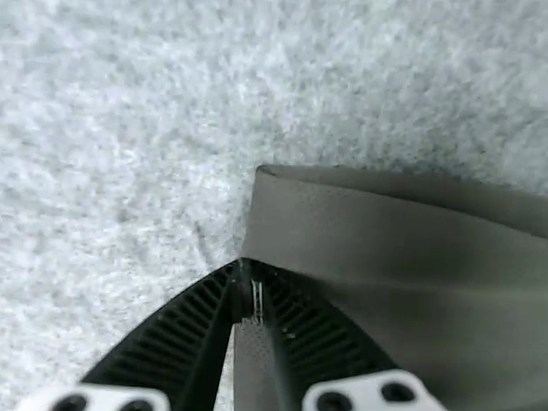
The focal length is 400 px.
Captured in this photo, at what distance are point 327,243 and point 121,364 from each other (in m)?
0.065

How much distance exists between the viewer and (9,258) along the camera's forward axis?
13.1 cm

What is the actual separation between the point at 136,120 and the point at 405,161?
75 mm

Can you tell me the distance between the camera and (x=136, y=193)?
4.69 inches

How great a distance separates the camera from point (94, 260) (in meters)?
0.132

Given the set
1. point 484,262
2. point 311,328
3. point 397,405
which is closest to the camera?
point 397,405

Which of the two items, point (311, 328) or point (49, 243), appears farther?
point (49, 243)

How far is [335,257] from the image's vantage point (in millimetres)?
123

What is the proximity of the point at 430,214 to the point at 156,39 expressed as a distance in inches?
3.41

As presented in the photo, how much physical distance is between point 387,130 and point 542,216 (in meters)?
0.054

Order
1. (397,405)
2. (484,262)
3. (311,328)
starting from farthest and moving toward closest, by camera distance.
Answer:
(484,262), (311,328), (397,405)

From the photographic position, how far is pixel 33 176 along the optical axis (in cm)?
11.3

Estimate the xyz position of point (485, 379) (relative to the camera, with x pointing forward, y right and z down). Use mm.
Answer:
(143, 74, 61)

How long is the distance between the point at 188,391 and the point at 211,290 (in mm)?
36

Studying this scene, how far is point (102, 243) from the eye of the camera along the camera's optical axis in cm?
12.9

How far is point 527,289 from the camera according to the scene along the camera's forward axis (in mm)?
125

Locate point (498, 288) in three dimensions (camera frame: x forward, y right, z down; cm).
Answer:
(12.6, 6.9, 2.6)

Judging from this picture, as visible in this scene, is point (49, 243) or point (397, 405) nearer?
point (397, 405)

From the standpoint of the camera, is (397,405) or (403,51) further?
(403,51)

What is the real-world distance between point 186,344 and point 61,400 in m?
0.026

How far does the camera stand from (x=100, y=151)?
112 mm

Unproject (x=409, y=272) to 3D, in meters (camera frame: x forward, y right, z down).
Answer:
(0.125, 0.042, 0.021)

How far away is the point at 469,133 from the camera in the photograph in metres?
0.110
